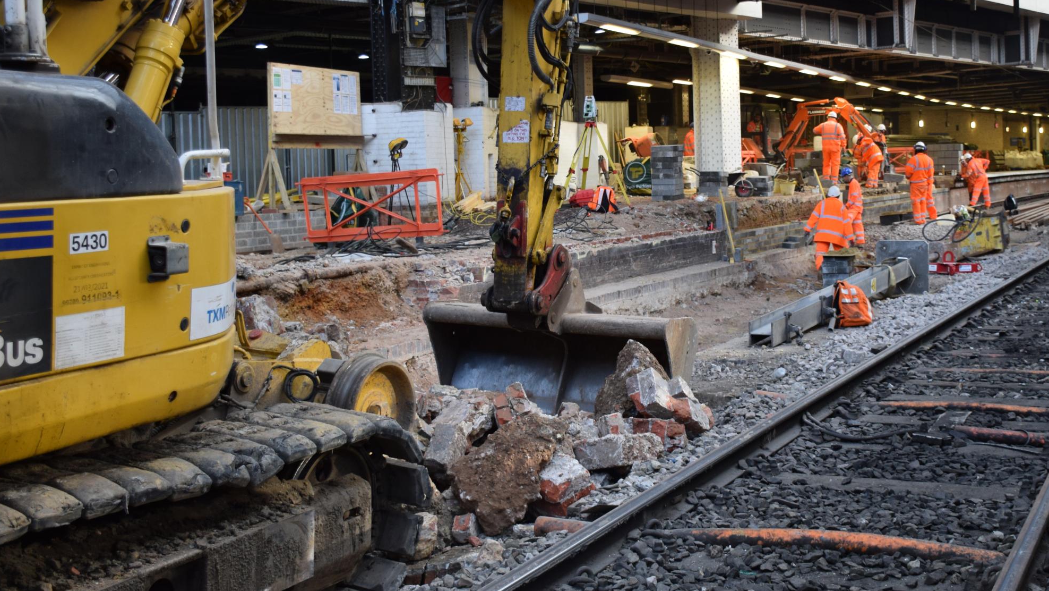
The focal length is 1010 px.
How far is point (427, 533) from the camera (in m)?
5.449
